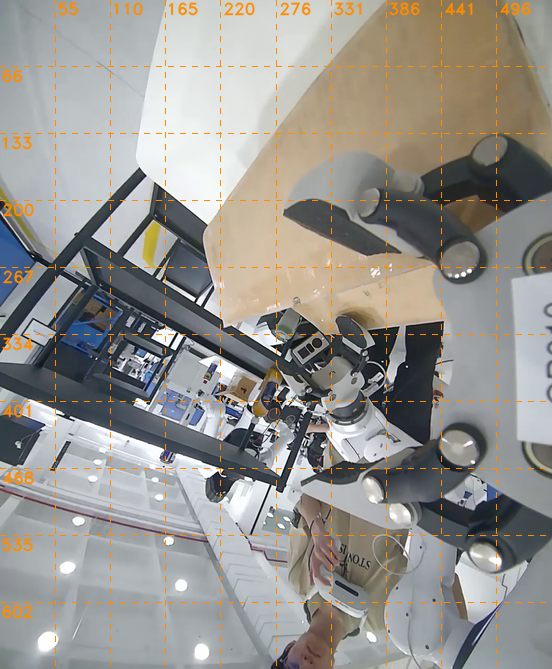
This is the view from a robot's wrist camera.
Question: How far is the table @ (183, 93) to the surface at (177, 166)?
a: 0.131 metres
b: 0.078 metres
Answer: a

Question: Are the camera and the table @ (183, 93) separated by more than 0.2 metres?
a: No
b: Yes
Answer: b

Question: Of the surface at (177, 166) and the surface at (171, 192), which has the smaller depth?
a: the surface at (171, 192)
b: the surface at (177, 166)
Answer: b

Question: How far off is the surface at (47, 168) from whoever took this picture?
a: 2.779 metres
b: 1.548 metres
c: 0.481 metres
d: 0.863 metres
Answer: b

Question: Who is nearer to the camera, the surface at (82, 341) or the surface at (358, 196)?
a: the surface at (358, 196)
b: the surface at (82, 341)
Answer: a

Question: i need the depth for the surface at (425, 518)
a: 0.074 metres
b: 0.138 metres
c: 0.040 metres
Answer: a

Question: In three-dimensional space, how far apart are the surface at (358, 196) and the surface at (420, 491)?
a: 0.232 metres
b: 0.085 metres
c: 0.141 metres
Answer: b

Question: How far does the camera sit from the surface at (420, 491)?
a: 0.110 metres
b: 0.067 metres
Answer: b

